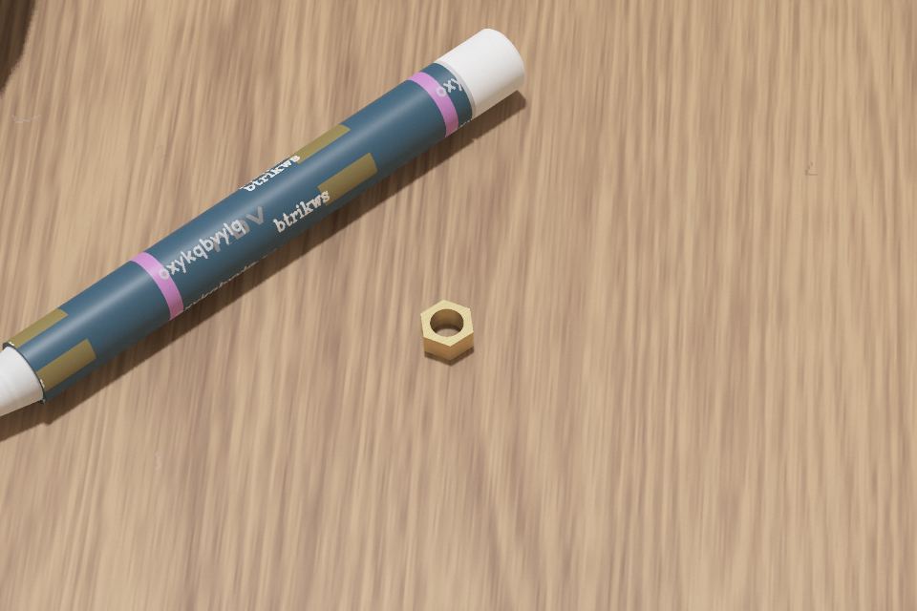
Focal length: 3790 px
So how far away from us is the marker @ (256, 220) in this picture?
Its depth is about 738 mm.

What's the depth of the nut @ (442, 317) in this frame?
The nut @ (442, 317) sits about 738 mm away.

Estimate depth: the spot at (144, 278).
The depth is 729 mm.

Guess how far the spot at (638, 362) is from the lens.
734 mm or so.

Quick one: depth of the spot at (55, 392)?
I'd estimate 723 mm.

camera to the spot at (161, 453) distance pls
Looks like 722 mm.

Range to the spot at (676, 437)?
Around 724 mm.

